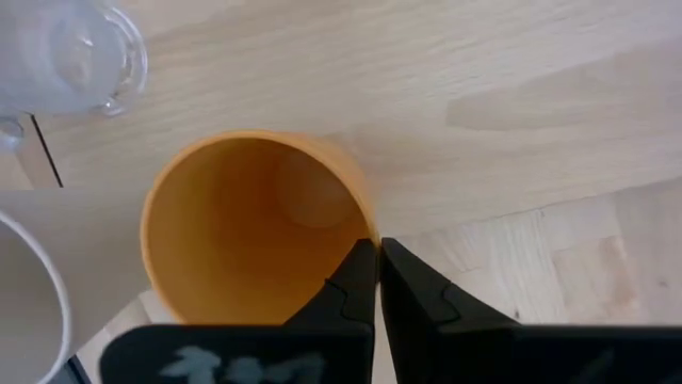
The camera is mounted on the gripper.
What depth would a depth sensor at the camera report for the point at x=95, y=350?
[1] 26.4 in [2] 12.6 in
2
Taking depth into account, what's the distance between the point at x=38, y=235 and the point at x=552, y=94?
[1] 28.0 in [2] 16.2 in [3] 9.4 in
3
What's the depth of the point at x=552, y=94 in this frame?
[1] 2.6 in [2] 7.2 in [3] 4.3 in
2
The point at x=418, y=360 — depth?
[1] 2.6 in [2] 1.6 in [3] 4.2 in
1
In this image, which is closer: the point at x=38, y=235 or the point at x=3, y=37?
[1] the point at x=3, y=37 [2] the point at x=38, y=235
2
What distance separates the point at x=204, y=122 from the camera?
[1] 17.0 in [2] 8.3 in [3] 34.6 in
2
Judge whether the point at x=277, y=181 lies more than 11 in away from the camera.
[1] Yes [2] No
2
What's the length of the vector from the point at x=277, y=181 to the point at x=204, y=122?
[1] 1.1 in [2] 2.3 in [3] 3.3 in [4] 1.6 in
2
